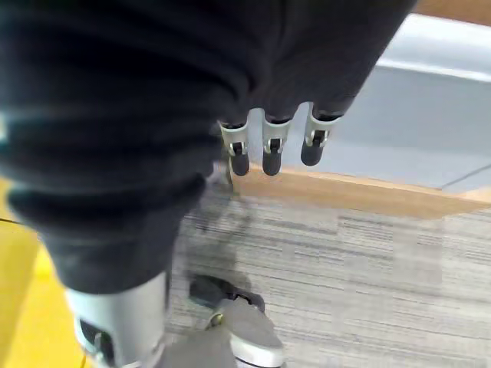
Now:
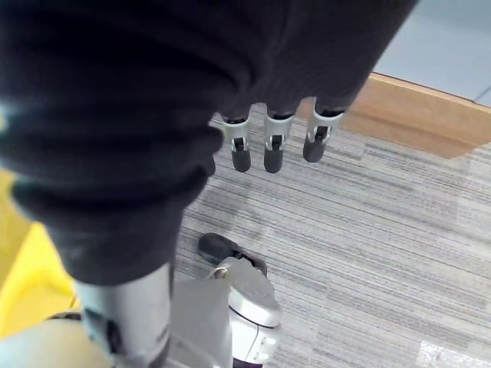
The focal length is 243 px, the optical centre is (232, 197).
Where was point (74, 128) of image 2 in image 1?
on the gripper
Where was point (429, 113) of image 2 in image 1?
[393, 195]
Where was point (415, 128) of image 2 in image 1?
[383, 203]
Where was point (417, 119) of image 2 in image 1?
[383, 198]
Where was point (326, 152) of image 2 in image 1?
[301, 232]
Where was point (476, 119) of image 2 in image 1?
[442, 198]
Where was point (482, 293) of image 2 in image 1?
[482, 356]
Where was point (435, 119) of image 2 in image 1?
[401, 199]
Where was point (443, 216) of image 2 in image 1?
[429, 282]
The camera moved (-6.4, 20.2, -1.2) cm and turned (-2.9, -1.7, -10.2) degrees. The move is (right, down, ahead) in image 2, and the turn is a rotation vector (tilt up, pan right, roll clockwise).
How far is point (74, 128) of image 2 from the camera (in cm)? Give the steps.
Match in image 1: it moves with the camera, so can't triangulate
Estimated depth ~ 5.0 cm
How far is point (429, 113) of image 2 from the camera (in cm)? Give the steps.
Match in image 1: (393, 195)
Lens distortion: small
With the camera's turn undone = (393, 195) rotated by (2.9, 1.7, 10.2) degrees = (402, 212)
Shift in y = 212 - 113 = 99 px
Pixels from centre = 212 - 197 = 15 px
Depth = (focal length * move down - pixels from centre * move ahead) / shift = (243 * 20.2 - 15 * (-1.2)) / 99 = (4908.6 - (-18)) / 99 = 4926.6 / 99 = 49.8 cm
